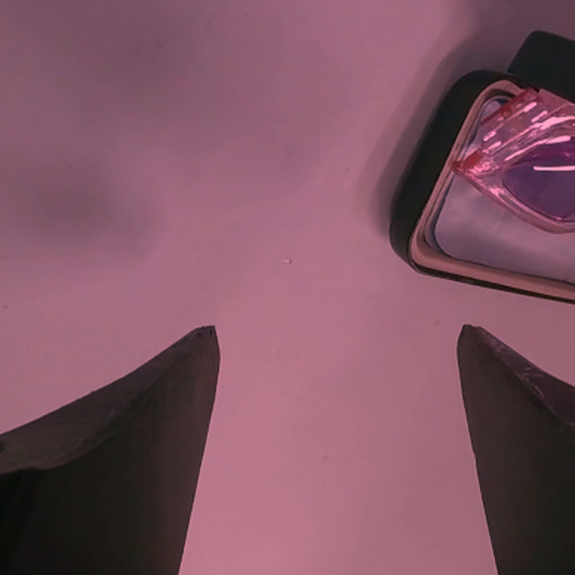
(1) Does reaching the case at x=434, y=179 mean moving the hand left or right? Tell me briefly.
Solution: It's right for the case at x=434, y=179.
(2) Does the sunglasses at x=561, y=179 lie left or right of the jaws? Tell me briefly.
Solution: Right, I think.
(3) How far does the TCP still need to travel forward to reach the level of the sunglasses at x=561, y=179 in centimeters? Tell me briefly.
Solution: Around 6.3 cm forward.
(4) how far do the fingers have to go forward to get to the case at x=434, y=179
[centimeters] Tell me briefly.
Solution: About 5.6 cm.
